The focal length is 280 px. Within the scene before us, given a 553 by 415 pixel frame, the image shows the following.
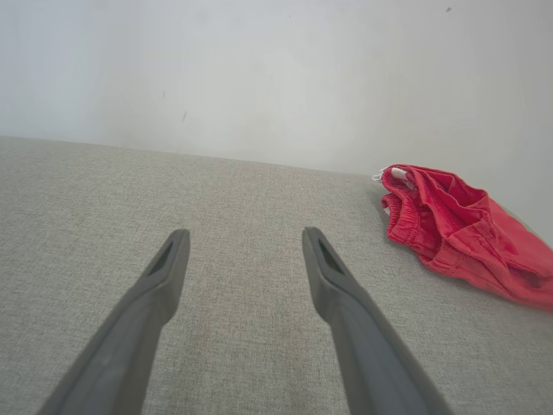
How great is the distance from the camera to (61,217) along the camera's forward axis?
0.706 feet

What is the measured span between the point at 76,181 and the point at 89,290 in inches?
5.72

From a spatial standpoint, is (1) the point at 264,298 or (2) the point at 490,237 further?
(2) the point at 490,237

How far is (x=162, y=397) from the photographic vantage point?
13.1 cm

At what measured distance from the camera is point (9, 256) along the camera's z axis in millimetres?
176

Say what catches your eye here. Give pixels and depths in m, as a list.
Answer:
- pale wall [232, 58]: 0.449 m

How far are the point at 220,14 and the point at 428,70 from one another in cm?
32.6

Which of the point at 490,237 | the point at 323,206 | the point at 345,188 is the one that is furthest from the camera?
the point at 345,188

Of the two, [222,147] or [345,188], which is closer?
[345,188]

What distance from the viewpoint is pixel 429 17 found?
0.424 m

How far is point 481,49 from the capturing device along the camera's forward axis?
44.5cm

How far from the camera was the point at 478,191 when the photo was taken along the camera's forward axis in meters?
0.227

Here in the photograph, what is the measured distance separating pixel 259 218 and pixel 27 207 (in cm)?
19.8

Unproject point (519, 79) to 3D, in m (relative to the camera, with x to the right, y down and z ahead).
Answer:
(0.381, -0.200, 0.464)

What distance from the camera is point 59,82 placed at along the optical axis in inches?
17.98

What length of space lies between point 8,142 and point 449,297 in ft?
1.597

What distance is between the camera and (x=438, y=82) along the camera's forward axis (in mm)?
469

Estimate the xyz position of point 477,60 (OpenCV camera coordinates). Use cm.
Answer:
(30.4, -22.3, 45.3)
